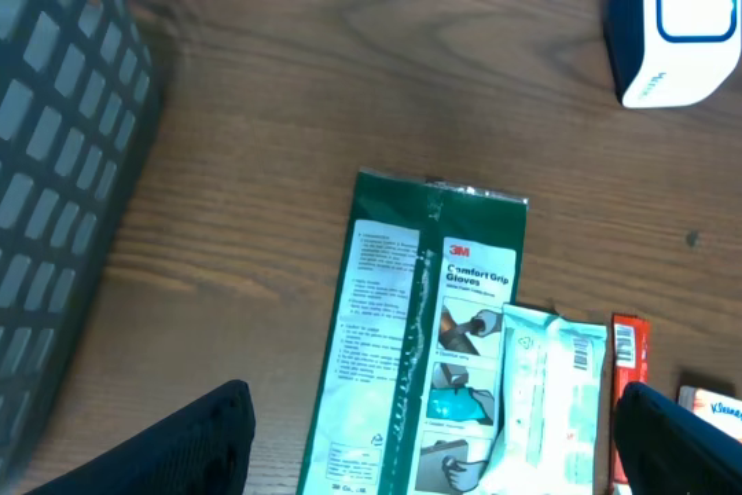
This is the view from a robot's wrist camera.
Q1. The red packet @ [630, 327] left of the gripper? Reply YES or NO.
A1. NO

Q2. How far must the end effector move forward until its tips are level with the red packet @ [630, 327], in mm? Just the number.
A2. 221

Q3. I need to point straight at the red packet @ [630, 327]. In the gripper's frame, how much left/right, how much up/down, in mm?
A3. 159 right, then 141 down

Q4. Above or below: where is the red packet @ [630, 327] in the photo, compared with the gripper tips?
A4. above

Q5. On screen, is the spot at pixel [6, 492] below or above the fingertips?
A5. below

